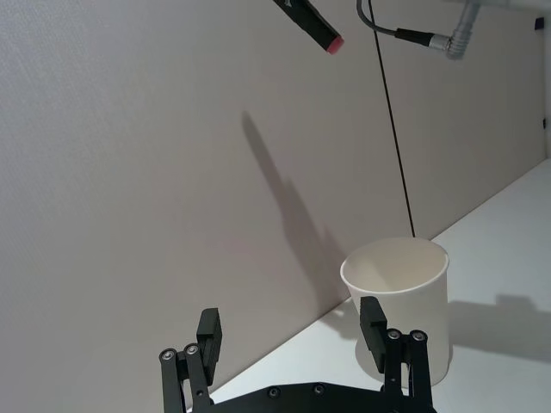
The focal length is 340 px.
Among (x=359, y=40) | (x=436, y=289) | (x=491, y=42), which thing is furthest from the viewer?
(x=491, y=42)

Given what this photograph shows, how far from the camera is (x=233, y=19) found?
11.96 inches

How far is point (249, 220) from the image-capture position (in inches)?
13.34

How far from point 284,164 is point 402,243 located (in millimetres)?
137

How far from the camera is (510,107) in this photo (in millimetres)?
543

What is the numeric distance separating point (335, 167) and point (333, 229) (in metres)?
0.072

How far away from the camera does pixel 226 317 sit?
33.9 centimetres

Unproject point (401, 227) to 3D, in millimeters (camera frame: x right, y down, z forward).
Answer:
(166, 35, 450)

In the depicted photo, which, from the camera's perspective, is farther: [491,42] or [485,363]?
[491,42]

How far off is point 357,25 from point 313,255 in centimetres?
26.2

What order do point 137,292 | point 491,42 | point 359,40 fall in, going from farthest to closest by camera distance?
point 491,42, point 359,40, point 137,292

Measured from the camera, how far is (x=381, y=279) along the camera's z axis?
0.312m

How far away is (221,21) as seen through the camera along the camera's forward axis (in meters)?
0.299

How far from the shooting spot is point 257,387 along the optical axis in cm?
32.7

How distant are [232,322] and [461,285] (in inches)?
10.16

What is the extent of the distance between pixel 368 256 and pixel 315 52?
0.703 ft

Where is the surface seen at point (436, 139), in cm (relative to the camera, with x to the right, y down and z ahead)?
(21.8, -8.4, 46.1)

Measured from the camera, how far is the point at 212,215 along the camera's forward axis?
0.319m

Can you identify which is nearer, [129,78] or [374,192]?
[129,78]

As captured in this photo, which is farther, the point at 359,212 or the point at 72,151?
the point at 359,212

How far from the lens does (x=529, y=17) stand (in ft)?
1.742

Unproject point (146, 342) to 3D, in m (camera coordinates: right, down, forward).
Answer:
(-0.117, 0.127, 0.303)

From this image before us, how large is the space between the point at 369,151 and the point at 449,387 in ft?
0.824
